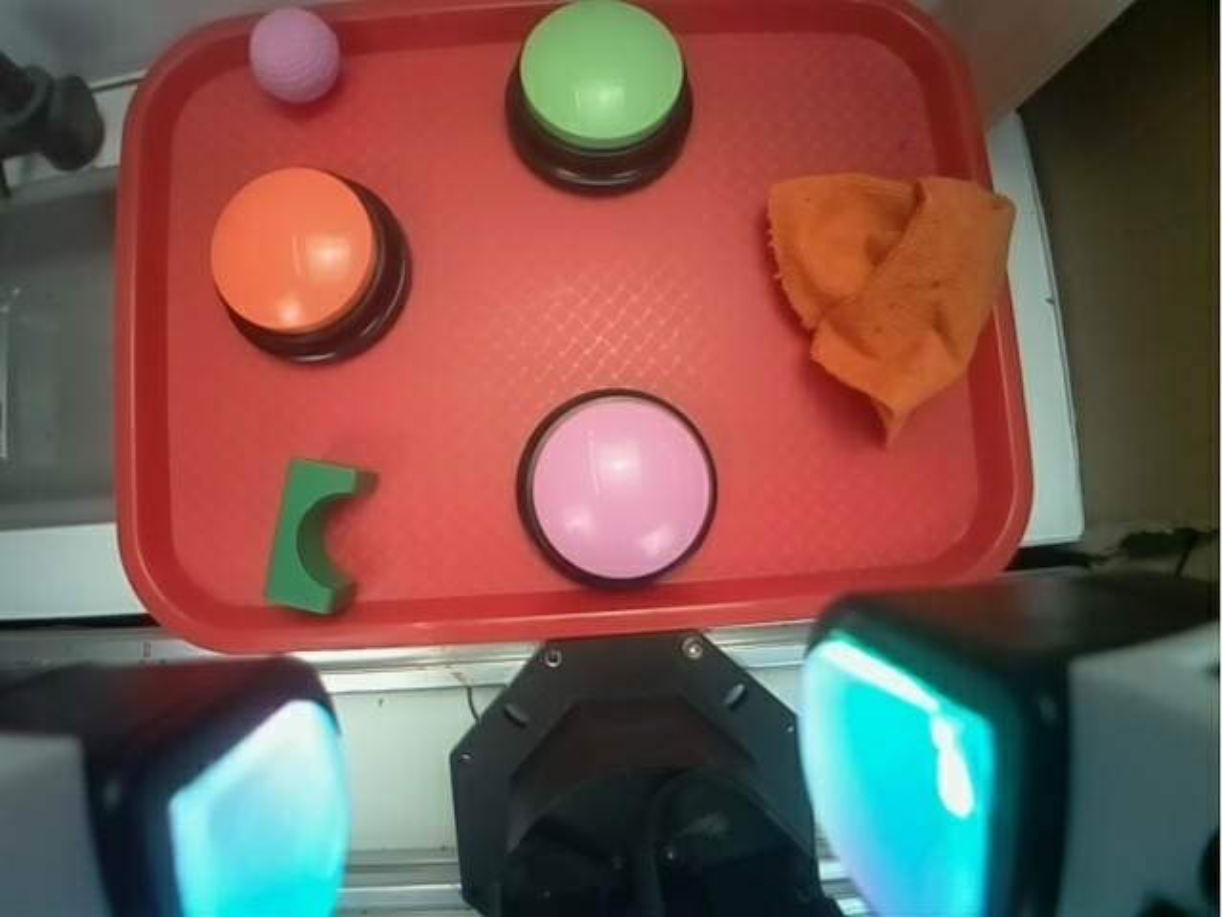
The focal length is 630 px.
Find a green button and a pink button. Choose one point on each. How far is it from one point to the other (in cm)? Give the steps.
Green button: pixel (602, 75), depth: about 26.3 cm
Pink button: pixel (619, 490), depth: about 25.4 cm
Gap across the image: about 17.7 cm
Depth gap = 26.3 - 25.4 = 0.9 cm
Total distance = sqrt(gap across the image^2 + depth gap^2) = sqrt(17.7^2 + 0.9^2) = 17.7 cm
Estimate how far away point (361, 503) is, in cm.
28.5
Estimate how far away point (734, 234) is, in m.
0.29
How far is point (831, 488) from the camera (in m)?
0.29
